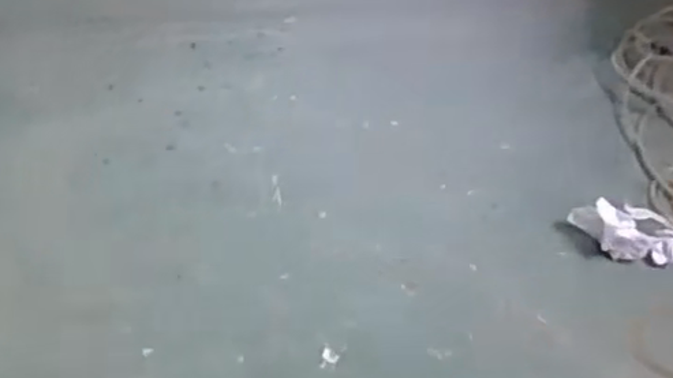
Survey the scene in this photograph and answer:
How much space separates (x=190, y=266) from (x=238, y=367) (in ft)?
0.709

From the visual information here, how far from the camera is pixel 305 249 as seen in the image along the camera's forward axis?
5.265ft

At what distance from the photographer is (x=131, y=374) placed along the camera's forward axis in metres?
1.379

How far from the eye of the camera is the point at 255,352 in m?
1.440

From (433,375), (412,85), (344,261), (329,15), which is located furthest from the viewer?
(329,15)

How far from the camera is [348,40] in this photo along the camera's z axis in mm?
2113

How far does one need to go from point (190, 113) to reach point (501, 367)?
2.743ft

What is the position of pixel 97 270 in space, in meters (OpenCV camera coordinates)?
(-0.428, 0.147, 1.497)

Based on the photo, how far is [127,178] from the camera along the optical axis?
165.7 cm

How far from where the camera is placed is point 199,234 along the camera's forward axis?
1.579 m

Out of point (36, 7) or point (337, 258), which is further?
point (36, 7)

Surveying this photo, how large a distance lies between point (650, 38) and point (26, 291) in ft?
5.146

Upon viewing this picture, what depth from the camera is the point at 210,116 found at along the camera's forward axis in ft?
5.992

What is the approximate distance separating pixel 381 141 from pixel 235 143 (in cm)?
31.3

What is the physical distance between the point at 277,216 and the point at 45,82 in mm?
667

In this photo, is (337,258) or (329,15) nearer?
(337,258)

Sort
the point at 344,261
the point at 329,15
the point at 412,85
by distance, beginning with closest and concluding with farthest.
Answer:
the point at 344,261 → the point at 412,85 → the point at 329,15

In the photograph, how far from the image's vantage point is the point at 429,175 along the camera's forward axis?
1756mm

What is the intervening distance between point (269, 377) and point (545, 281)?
55.5 centimetres

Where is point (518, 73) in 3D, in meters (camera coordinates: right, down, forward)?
(0.419, -0.269, 1.979)

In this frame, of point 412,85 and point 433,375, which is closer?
point 433,375

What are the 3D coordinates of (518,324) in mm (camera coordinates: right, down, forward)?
(324, 242, 1554)

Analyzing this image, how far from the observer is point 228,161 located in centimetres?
172.7
